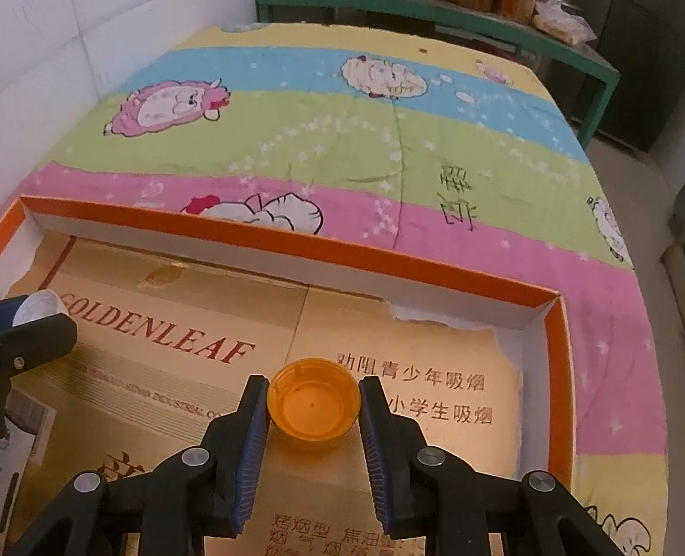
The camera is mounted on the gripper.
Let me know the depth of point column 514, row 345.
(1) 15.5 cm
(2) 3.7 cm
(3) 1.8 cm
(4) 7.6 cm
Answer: (1)
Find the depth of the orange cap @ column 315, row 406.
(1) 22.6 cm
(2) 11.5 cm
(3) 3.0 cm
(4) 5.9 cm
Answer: (2)
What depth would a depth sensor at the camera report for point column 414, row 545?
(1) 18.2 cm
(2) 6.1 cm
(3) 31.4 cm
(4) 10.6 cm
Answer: (4)
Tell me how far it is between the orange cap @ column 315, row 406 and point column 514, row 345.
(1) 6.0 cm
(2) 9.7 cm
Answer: (2)
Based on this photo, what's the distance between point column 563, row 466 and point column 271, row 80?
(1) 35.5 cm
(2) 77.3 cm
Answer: (1)
